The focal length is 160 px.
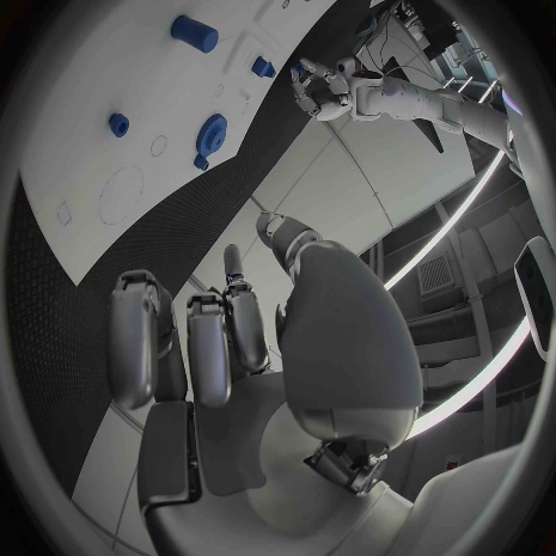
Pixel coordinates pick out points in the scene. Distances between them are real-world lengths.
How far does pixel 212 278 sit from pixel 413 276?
2996mm

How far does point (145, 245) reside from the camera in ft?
0.815

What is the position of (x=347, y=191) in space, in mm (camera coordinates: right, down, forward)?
(597, -593, 1246)

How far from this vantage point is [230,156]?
348 millimetres

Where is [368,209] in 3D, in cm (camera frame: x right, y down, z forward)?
(82.3, -49.5, 128.5)

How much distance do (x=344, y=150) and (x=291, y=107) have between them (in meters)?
0.889

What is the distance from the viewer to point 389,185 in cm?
113.6

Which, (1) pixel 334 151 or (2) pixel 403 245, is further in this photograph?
(2) pixel 403 245

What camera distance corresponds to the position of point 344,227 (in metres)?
1.402

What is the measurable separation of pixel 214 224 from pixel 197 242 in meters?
0.114

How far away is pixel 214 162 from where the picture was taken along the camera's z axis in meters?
0.302

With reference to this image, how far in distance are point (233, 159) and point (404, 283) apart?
9.850 feet

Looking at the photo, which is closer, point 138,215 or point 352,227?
point 138,215

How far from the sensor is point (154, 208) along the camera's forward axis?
0.213 metres

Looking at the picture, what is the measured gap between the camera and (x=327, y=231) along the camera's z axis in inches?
56.95

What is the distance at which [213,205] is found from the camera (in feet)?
1.625

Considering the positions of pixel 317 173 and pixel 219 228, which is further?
pixel 317 173

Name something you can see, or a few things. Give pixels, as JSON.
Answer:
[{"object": "white task board", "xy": [138, 102]}, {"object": "black table", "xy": [66, 341]}]
